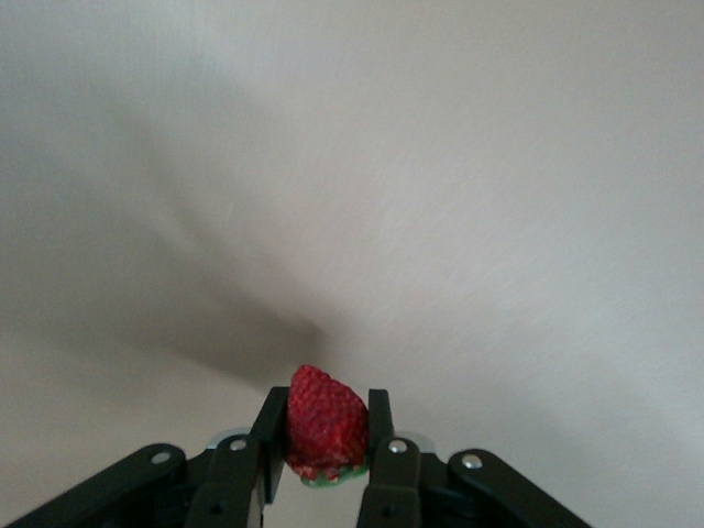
Give your best guess for how wide the red strawberry is.
(A) 2.8 cm
(B) 1.4 cm
A

